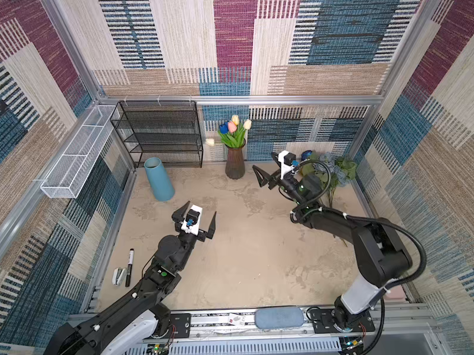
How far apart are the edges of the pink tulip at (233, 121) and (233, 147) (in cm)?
11.6
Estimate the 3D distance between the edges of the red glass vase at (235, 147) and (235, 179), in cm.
18.3
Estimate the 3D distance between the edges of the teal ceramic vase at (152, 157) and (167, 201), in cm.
23.3
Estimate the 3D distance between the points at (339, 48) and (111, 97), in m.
0.93
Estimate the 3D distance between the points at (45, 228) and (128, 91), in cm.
60.2
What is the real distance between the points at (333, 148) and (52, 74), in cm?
126.1
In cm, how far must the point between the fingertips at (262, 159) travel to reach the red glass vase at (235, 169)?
33.8
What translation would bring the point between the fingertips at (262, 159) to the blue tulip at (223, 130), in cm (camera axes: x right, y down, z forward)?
-14.7, -13.9, 14.5
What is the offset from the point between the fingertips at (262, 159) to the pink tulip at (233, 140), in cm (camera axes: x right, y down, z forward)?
-10.7, -10.5, 18.0
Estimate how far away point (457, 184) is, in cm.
66.7
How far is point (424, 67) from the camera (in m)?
0.78
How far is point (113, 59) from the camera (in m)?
0.84
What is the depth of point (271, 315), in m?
0.74
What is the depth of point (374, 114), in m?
1.04
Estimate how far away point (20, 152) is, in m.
0.60
